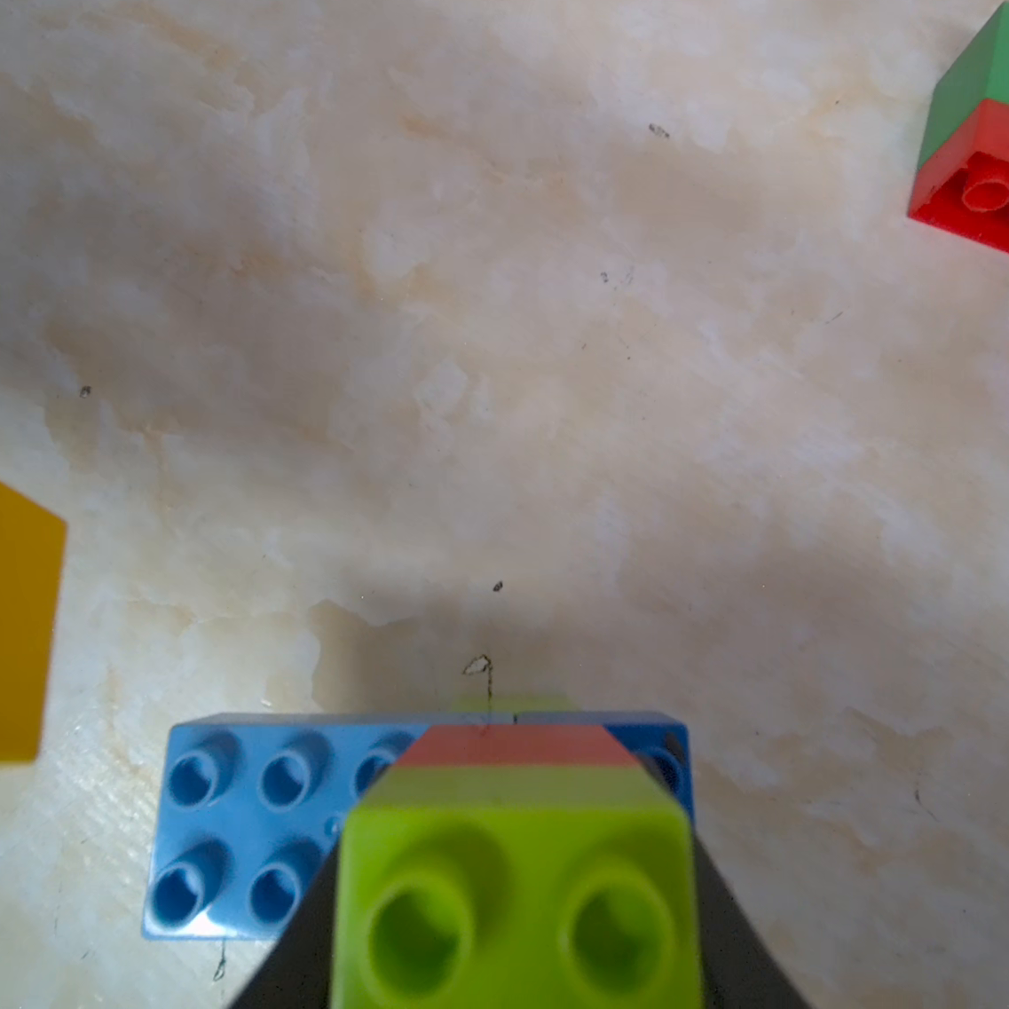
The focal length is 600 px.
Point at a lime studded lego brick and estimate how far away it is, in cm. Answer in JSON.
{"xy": [517, 895], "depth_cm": 5.1}
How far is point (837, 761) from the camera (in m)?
0.162
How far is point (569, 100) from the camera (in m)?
0.215
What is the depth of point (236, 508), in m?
0.176
